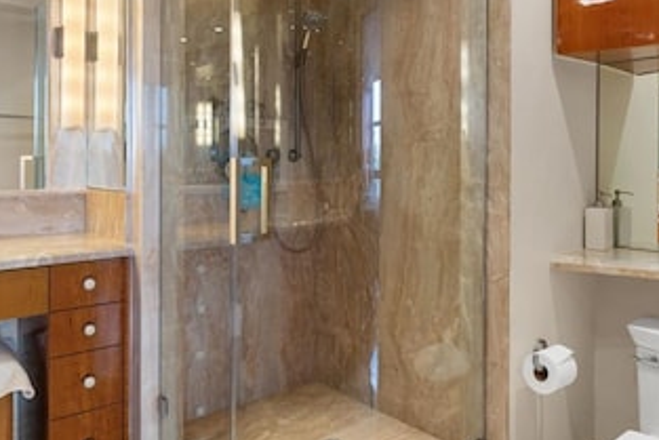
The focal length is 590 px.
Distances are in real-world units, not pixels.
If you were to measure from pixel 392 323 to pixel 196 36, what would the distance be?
1.42 meters

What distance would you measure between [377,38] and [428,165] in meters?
0.58

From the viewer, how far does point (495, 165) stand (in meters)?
1.70

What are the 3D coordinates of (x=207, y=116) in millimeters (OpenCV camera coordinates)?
(-460, -397, 2213)

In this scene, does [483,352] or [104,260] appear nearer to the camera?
[483,352]

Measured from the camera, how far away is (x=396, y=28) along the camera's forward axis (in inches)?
93.2

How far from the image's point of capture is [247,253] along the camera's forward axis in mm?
2356

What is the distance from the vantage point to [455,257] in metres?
2.13

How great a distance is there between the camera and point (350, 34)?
2370mm

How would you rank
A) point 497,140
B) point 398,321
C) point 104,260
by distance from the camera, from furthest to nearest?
1. point 398,321
2. point 104,260
3. point 497,140

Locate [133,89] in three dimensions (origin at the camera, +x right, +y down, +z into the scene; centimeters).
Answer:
(-73, -49, 218)

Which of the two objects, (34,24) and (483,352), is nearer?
(483,352)

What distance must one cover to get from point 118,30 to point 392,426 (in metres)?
1.98

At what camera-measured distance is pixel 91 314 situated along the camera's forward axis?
2.10 meters

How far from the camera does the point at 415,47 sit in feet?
7.70

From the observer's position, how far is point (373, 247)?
2.54 meters

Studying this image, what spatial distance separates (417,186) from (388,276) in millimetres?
439

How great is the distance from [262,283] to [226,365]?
0.35m

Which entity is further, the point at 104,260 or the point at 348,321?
the point at 348,321

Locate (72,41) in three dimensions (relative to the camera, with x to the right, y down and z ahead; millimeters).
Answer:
(-1037, -730, 2347)

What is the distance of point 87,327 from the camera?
2094 millimetres

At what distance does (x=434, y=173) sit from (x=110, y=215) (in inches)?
50.5

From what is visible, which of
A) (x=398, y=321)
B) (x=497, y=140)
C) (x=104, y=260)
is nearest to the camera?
(x=497, y=140)
